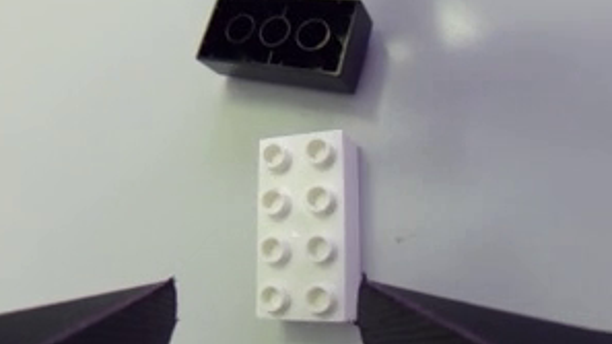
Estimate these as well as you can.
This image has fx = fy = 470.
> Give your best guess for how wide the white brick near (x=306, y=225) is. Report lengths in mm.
37 mm
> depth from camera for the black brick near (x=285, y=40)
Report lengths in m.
0.171 m
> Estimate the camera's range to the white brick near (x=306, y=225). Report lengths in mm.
165 mm
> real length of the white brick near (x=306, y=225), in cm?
6.7 cm
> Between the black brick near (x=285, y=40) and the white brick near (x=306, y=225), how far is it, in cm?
6.9 cm
